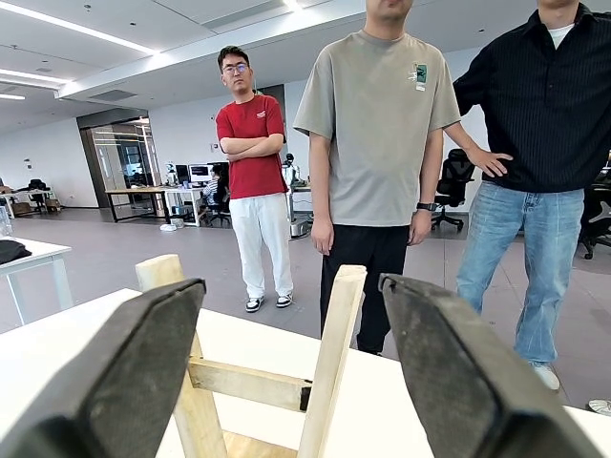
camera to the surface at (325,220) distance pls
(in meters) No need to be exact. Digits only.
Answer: 0.91
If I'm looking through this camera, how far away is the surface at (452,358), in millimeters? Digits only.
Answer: 61
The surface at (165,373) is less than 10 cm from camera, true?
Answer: yes
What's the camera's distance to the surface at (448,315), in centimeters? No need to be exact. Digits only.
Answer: 6
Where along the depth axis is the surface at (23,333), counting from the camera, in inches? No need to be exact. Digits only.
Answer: 24
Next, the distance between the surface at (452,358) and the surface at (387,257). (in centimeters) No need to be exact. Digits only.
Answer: 101
